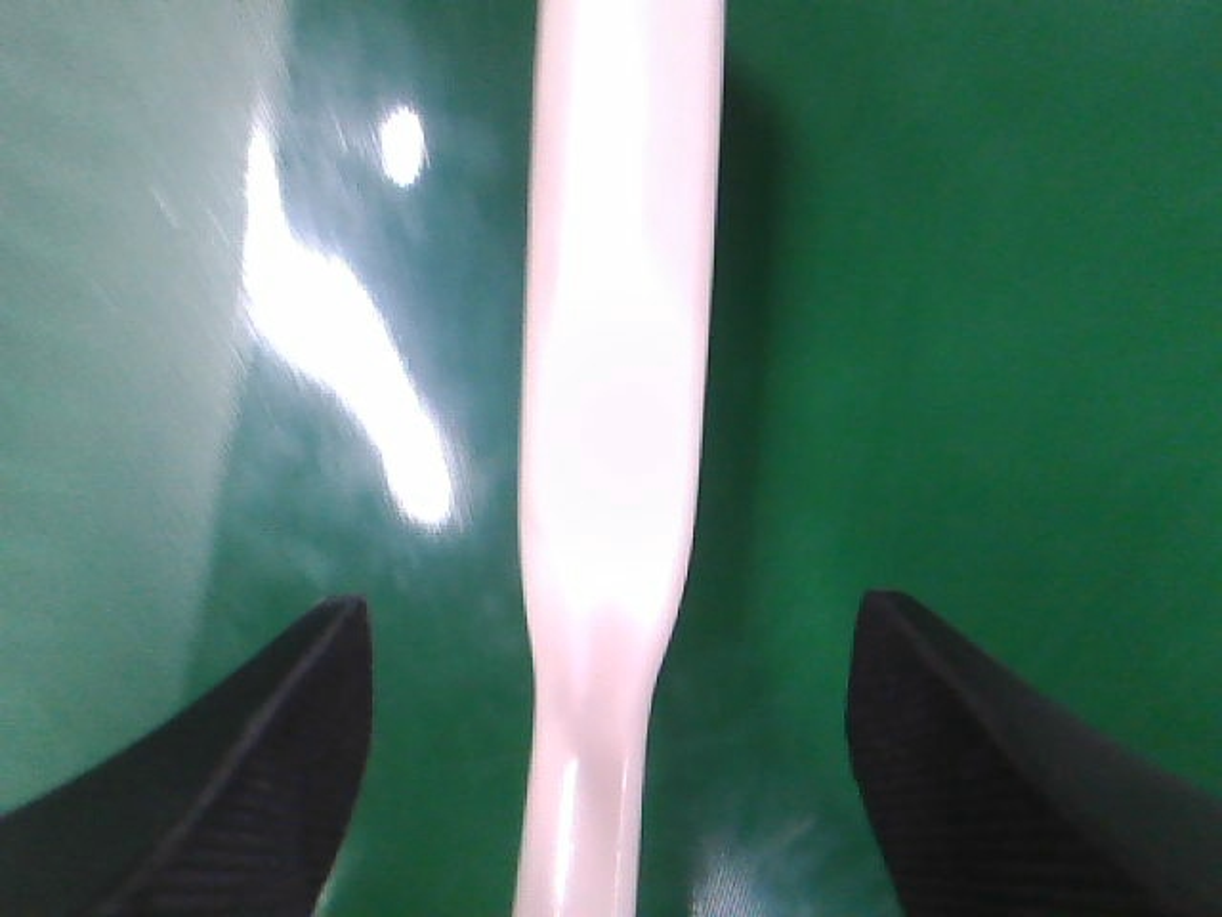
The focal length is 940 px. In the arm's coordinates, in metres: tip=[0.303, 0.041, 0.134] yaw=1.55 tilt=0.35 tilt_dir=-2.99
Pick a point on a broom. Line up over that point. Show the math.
Broom: at (611, 440)
Where the gripper would land: (627, 564)
Offset right in the picture ≈ -0.004 m
Offset up in the picture ≈ 0.025 m
Picture right, in the arm's axes = (cos(yaw), sin(yaw)) = (cos(1.55), sin(1.55)) = (0.021, 1.000)
Picture up, in the arm's axes = (-sin(yaw), cos(yaw)) = (-1.000, 0.021)
Move = offset right · picture right + offset up · picture up = -0.004 · (0.021, 1.000) + 0.025 · (-1.000, 0.021) = (-0.025, -0.003) m
New position = tip + move = (0.303, 0.041) + (-0.025, -0.003) = (0.278, 0.038) m
Length of the move = √((-0.025)² + (-0.003)²) = 0.025 m
Lined up before moving (within 0.02 m)? 0.025 ≥ 0.02, so no
